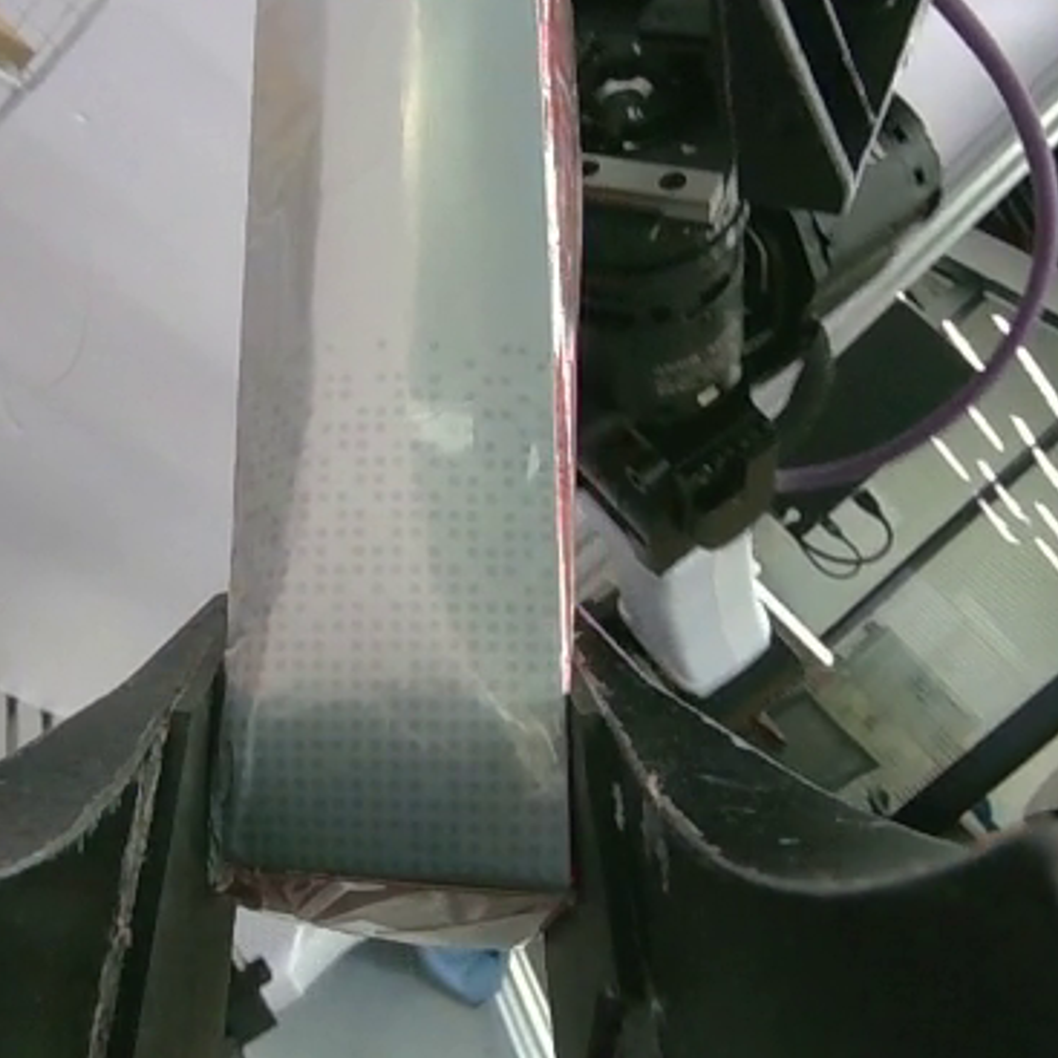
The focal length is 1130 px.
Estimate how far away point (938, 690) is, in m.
4.128
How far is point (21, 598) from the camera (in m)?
0.775
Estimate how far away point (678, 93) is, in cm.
27.0
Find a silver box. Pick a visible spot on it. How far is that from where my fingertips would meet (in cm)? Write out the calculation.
Where the fingertips would meet: pixel (391, 609), depth ≈ 14.9 cm
Silver box: pixel (402, 529), depth ≈ 11.1 cm
Forward = object depth − fingertip depth = 11.1 − 14.9 = -3.8 cm
Right of the fingertips ≈ 0.2 cm
Down from the fingertips ≈ -1.3 cm
Distance = √(forward² + right² + down²) = √((-3.8)² + 0.2² + (-1.3)²) = 4.0 cm
